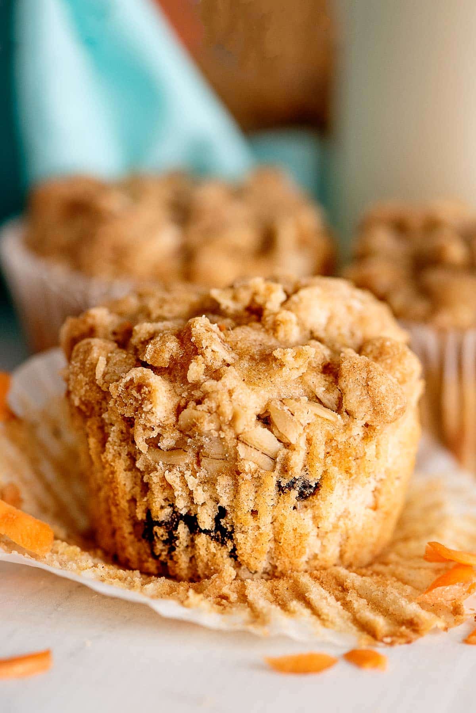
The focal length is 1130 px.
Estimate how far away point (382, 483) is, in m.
0.234
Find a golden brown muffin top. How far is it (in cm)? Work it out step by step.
Position in the image: (244, 363)
Edge pixels: (70, 363), (418, 363)
Span in pixels = 418 − 70 = 348 px
Physical span ≈ 7.0 cm
Distance = focal length × physical span / span in pixels = 1130 × 7.0 / 348 = 22.7 cm
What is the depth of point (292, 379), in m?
0.223
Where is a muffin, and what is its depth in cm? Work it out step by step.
Position in the image: (244, 426)
Edge pixels: (75, 426), (418, 426)
Span in pixels = 418 − 75 = 343 px
Physical span ≈ 6.8 cm
Distance = focal length × physical span / span in pixels = 1130 × 6.8 / 343 = 22.4 cm
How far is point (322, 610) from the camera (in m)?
0.215
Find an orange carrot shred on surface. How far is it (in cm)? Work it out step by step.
Position in the image: (302, 663)
Edge pixels: (267, 663), (337, 662)
Span in pixels = √((337 − 267)² + (663 − 662)²) = 70 px
Physical span ≈ 1.3 cm
Distance = focal length × physical span / span in pixels = 1130 × 1.3 / 70 = 21.0 cm
